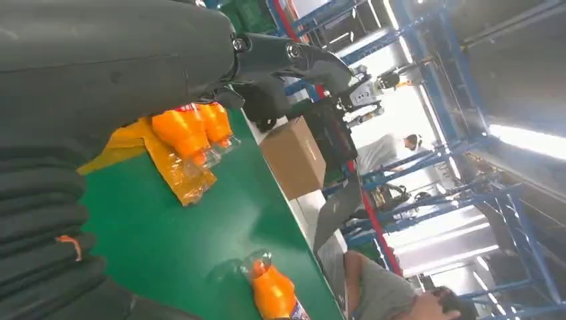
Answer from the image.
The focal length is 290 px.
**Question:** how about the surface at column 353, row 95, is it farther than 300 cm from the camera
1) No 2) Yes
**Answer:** 2)

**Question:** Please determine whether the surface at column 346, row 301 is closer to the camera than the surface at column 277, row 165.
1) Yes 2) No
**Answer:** 2)

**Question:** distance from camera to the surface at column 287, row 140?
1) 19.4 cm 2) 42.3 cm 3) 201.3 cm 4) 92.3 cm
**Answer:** 4)

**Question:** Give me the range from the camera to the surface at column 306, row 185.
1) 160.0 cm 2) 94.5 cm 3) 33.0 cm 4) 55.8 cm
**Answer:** 2)

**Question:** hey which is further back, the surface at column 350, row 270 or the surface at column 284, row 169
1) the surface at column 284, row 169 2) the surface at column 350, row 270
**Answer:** 2)

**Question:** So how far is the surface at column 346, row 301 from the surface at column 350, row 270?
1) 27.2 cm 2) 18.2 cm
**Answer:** 2)

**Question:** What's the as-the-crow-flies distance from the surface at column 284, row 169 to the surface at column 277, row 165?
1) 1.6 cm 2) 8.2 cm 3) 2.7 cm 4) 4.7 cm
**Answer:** 3)

